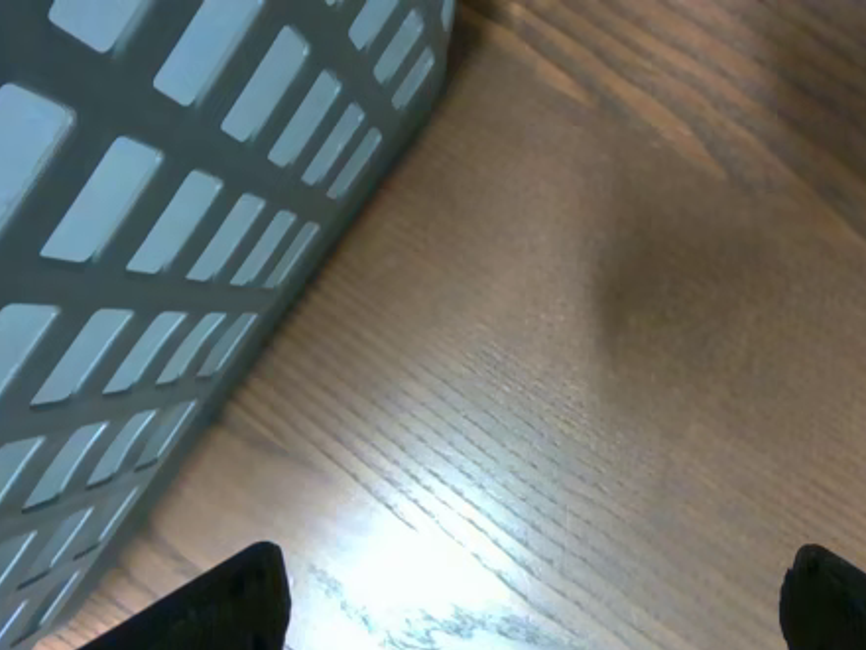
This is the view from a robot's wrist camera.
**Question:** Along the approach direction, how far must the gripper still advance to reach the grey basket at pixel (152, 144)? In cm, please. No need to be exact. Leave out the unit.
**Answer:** 5

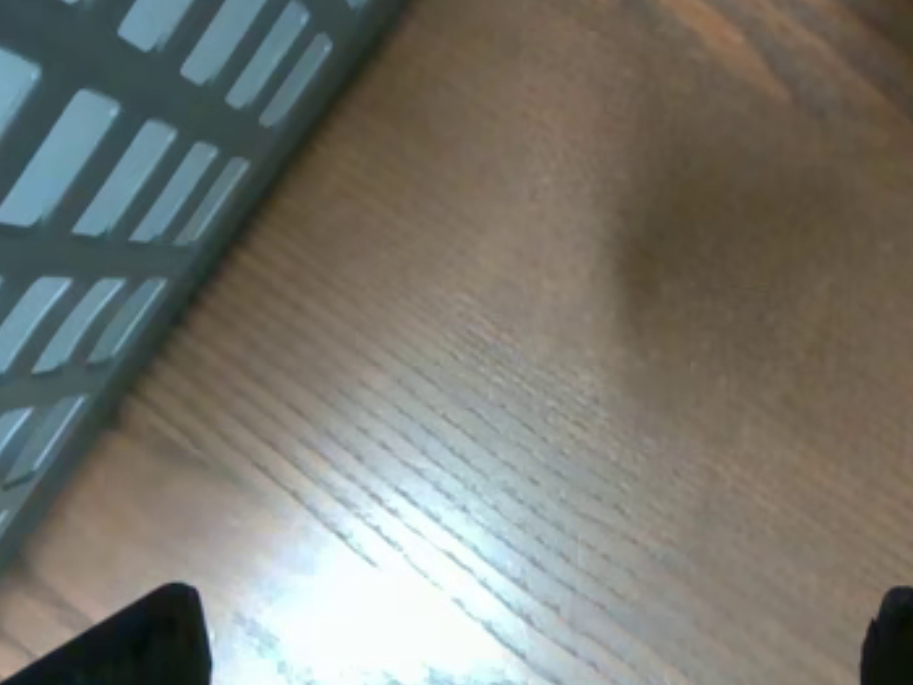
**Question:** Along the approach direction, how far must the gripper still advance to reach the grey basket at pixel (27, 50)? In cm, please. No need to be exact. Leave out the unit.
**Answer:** 5

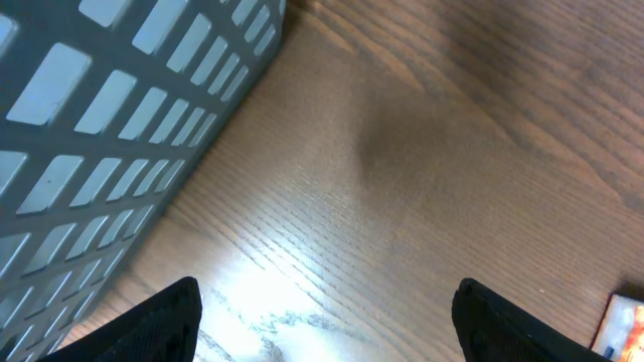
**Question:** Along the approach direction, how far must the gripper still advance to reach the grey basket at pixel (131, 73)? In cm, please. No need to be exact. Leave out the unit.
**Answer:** 5

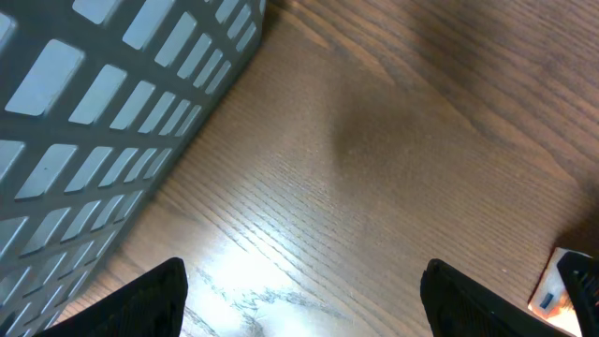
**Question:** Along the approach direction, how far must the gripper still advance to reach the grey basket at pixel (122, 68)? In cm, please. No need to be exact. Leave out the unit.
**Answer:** 5

